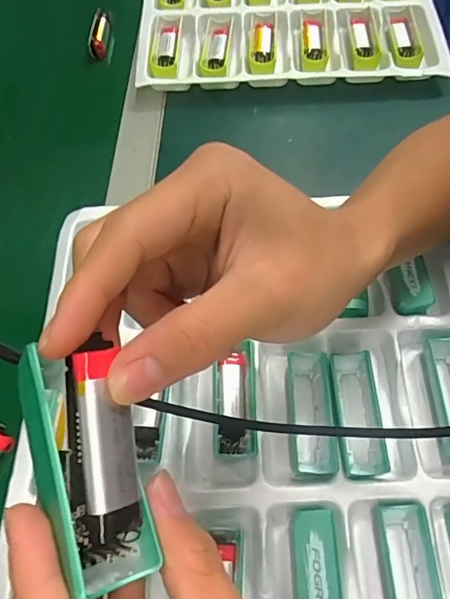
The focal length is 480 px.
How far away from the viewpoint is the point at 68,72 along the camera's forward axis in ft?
3.58

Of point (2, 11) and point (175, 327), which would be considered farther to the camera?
point (2, 11)

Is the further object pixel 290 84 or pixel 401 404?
pixel 290 84

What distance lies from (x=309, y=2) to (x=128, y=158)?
0.866ft

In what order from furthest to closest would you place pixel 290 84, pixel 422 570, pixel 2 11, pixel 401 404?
pixel 2 11, pixel 290 84, pixel 401 404, pixel 422 570

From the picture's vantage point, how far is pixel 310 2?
0.51 metres

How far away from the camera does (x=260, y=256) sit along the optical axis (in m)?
0.16

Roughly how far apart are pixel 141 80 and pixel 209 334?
40.1cm

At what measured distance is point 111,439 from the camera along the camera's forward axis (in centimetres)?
15.2

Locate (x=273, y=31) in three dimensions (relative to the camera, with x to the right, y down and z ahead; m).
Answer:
(0.051, -0.281, 0.496)

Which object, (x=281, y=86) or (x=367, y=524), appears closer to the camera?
(x=367, y=524)

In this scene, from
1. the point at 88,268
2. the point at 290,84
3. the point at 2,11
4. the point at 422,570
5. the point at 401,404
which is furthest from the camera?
the point at 2,11

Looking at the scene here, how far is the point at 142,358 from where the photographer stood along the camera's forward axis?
0.15 meters

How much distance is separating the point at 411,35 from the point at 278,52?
139mm

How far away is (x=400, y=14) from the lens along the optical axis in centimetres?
49.4

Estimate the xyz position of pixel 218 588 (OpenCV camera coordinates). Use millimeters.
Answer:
(-2, 87, 150)

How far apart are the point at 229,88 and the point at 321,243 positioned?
1.158ft

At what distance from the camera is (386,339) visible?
347mm

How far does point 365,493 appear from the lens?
11.71 inches

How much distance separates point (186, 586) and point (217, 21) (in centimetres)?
51.6

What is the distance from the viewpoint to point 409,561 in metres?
0.29

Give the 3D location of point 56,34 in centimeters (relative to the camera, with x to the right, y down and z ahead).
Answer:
(-34.6, -55.1, 101.7)

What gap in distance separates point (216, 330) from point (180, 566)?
0.236 feet
